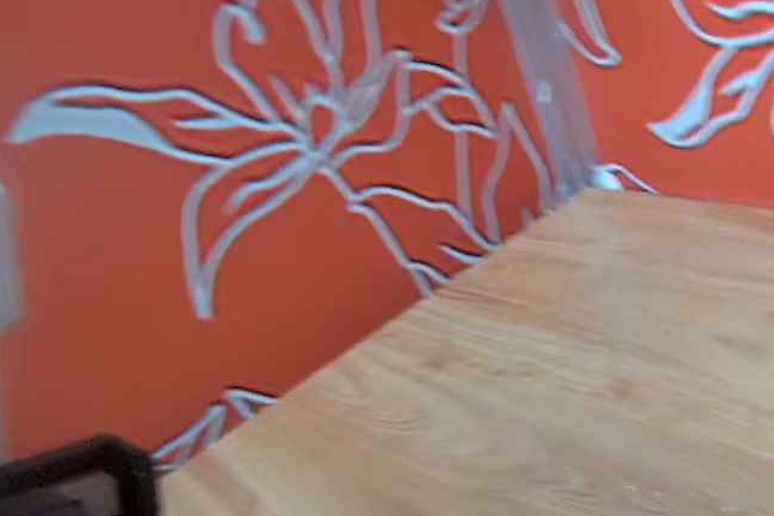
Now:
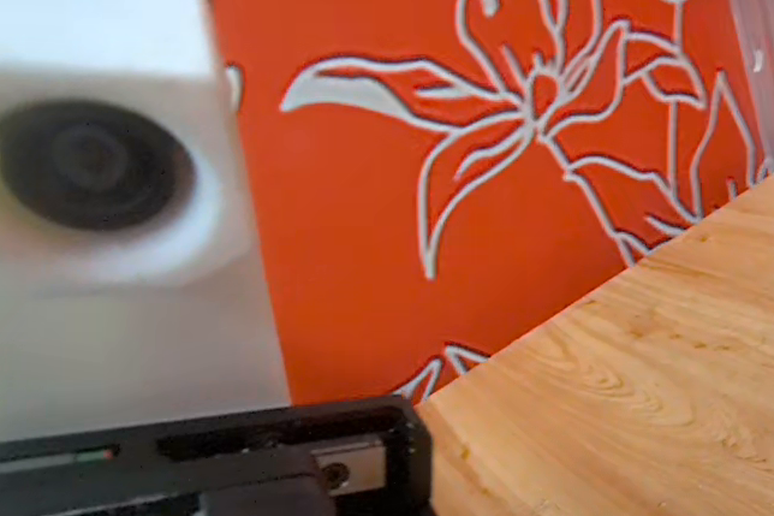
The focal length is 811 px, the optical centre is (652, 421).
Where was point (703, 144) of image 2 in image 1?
[496, 173]
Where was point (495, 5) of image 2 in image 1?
[261, 33]
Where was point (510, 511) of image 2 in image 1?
out of view
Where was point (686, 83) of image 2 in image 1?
[474, 113]
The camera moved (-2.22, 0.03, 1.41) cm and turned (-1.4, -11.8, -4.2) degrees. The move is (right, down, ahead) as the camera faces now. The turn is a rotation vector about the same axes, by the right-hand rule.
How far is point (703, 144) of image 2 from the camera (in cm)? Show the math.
In image 1: (496, 173)
Lens distortion: small, but non-square pixels can throw off triangulation
Depth by eye ≈ 83.0 cm
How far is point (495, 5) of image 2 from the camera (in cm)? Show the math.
In image 1: (261, 33)
Lens distortion: small, but non-square pixels can throw off triangulation
Depth by eye ≈ 67.9 cm
